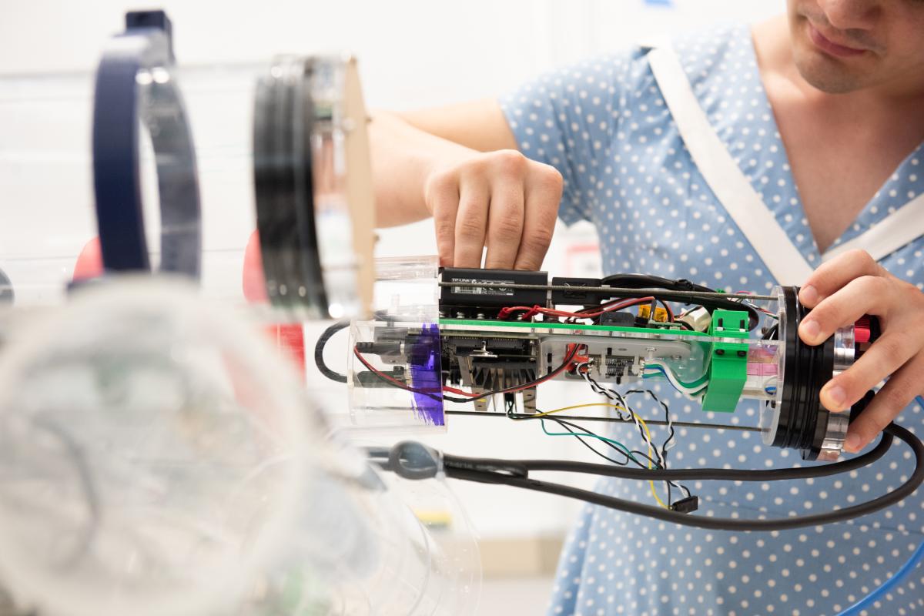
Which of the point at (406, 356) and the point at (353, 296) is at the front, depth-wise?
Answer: the point at (353, 296)
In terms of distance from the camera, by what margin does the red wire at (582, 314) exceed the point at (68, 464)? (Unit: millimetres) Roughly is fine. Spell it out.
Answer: two hundred twenty-two millimetres
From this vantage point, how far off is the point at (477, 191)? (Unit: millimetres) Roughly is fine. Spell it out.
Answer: seven hundred forty-five millimetres
